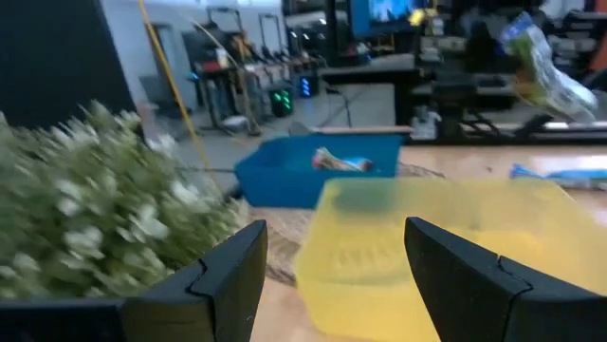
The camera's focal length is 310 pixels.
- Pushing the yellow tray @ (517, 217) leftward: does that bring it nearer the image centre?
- Yes.
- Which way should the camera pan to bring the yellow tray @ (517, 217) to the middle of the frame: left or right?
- Right.
